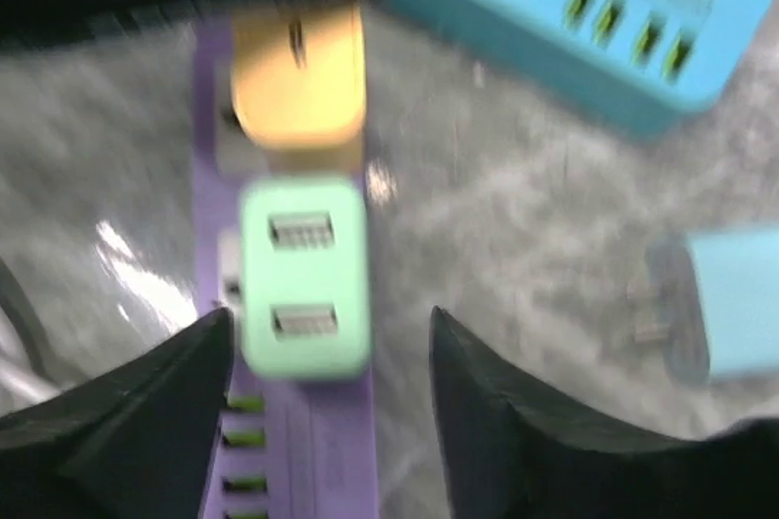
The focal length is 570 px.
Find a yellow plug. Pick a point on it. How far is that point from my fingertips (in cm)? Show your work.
Where the fingertips would meet: pixel (327, 325), depth ~ 14.9 cm
Yellow plug: pixel (297, 63), depth ~ 11.7 cm
Forward = object depth - fingertip depth = 11.7 - 14.9 = -3.2 cm
Right of the fingertips ~ -0.5 cm
Down from the fingertips ~ -5.8 cm
Straight-line distance = sqrt(forward**2 + right**2 + down**2) = sqrt((-3.2)**2 + (-0.5)**2 + (-5.8)**2) = 6.6 cm
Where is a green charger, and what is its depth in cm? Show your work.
Position in the image: (306, 311)
Opposite edges: (304, 176), (306, 380)
Apparent span = sqrt((306 - 304)**2 + (380 - 176)**2) = 204 px
Real span ~ 4.1 cm
Depth = focal length * real span / apparent span = 570 * 4.1 / 204 = 11.5 cm
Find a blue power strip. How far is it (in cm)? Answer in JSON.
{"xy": [631, 15], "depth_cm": 15.9}
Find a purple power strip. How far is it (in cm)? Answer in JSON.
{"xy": [316, 462], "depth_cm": 15.3}
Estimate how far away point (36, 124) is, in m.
0.197
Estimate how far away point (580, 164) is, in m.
0.187
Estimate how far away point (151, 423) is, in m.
0.094
